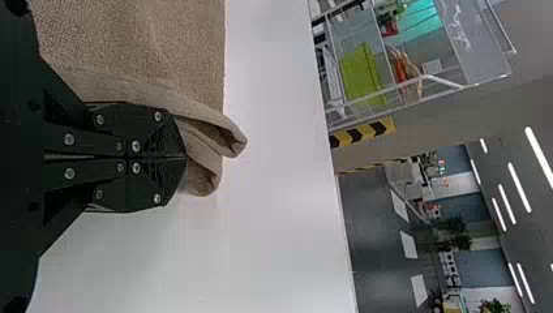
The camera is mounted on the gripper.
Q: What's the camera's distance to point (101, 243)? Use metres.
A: 0.161m.
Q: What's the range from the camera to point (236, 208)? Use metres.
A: 0.275m.
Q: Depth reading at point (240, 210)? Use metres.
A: 0.279m.
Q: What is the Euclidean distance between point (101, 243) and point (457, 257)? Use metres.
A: 12.805m.
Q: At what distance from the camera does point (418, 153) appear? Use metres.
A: 2.671m.
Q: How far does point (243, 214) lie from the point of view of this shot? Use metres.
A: 0.280m.
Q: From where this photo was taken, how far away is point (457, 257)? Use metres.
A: 10.434m.
